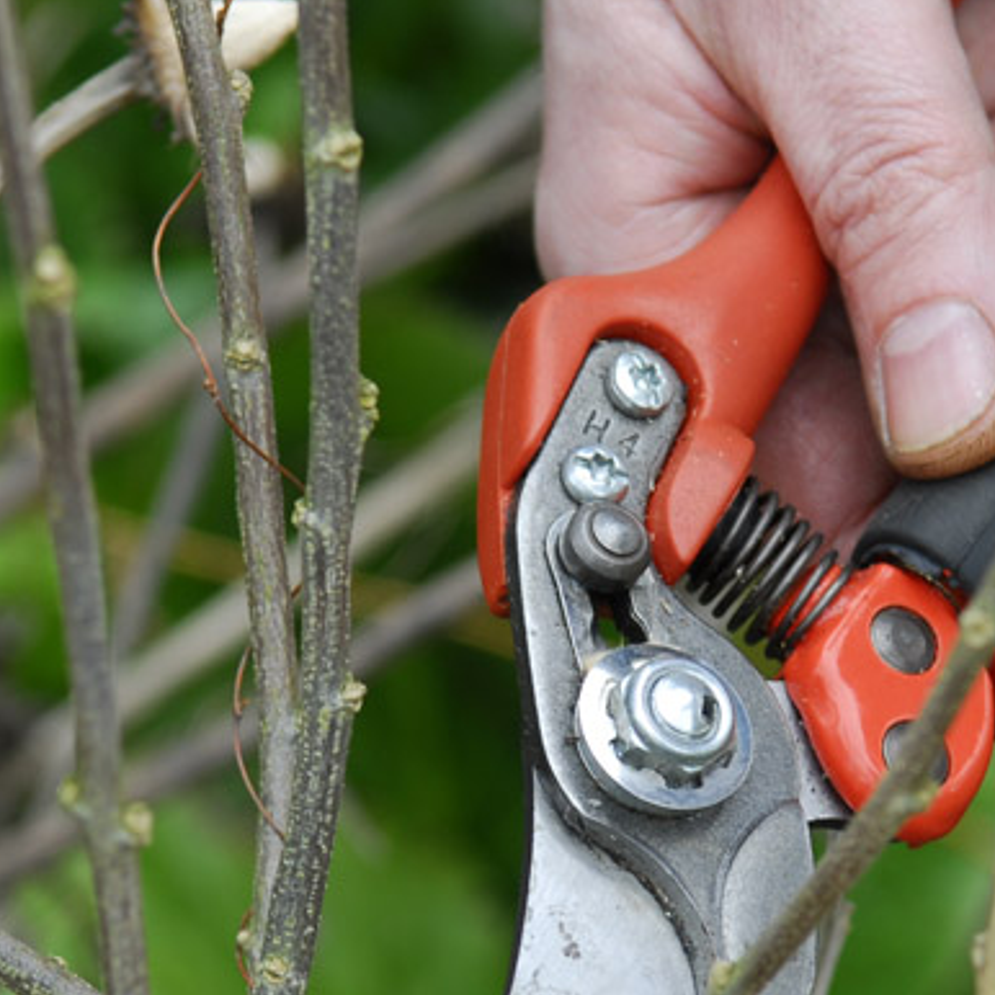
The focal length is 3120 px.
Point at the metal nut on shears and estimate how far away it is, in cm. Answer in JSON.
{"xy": [661, 728], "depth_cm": 38.1}
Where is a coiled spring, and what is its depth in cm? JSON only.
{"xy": [764, 570], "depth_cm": 41.7}
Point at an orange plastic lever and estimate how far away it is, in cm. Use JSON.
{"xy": [702, 318], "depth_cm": 41.6}
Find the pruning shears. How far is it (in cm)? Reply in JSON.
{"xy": [676, 668], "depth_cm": 38.9}
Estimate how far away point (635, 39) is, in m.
0.445
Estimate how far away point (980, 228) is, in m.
0.404
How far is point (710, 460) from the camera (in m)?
0.411
